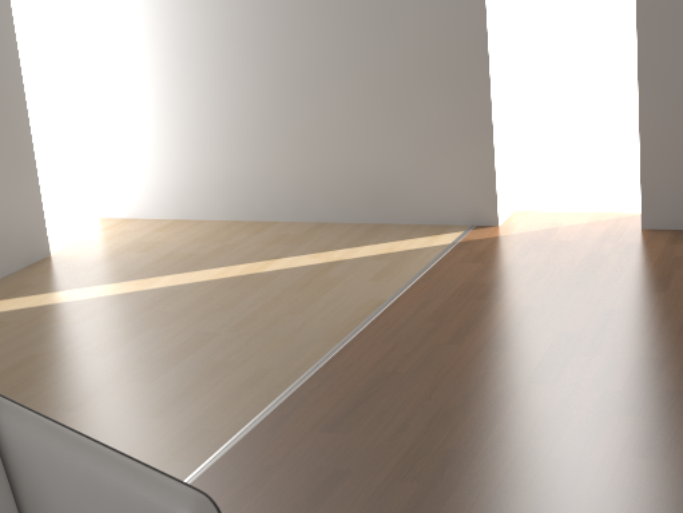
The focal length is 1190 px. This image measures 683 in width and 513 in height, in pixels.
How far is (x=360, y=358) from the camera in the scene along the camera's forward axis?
422cm

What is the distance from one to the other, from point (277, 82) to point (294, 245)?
2.86 feet

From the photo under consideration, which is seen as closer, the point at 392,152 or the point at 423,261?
the point at 423,261

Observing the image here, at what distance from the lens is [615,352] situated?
4.04 meters

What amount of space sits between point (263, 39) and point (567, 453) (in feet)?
10.8

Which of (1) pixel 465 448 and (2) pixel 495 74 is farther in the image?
(2) pixel 495 74

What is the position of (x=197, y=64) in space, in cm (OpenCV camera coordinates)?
(-74, -99, 617)

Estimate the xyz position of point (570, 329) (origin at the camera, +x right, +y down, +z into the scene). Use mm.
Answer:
(837, 267, 4294)

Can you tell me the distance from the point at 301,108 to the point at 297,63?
0.75ft

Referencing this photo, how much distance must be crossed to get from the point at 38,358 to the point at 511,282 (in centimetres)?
188

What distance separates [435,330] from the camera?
14.5ft

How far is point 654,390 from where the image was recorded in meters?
3.69

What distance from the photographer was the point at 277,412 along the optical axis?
12.6 ft

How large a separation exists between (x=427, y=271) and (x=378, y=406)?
144 cm

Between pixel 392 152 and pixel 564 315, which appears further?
pixel 392 152

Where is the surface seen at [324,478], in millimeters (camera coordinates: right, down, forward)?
(-46, 621, 3349)

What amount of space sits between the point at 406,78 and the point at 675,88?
1297mm

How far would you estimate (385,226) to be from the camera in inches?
235

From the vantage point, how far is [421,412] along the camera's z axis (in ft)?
12.2

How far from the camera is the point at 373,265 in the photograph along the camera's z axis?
210 inches

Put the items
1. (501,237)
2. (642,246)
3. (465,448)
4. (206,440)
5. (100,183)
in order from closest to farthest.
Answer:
(465,448), (206,440), (642,246), (501,237), (100,183)

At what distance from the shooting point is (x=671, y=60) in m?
5.21

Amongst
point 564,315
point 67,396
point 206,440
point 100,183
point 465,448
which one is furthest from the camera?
point 100,183
